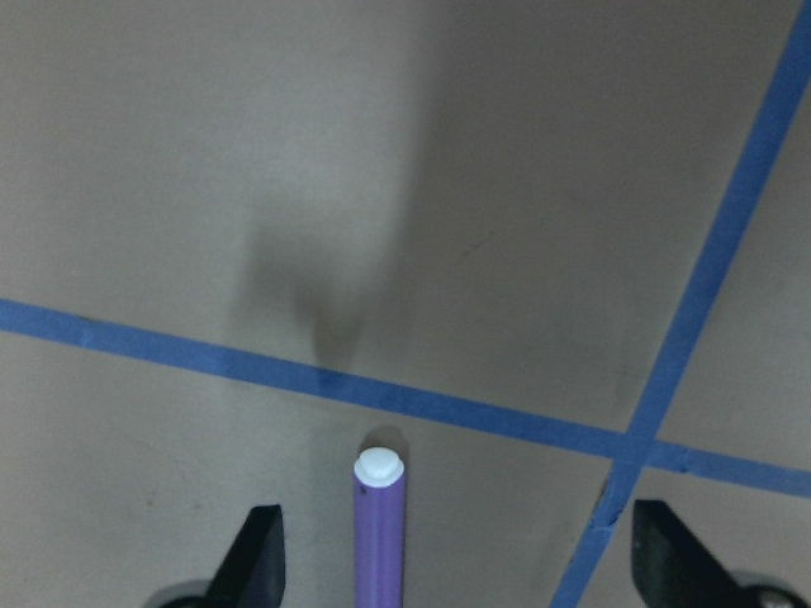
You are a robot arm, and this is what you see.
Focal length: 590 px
shift to point the gripper at the purple pen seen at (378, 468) (inches; use signs: + is right and up) ... (-0.9, 0.2)
the purple pen camera range (inches) ... 7.0
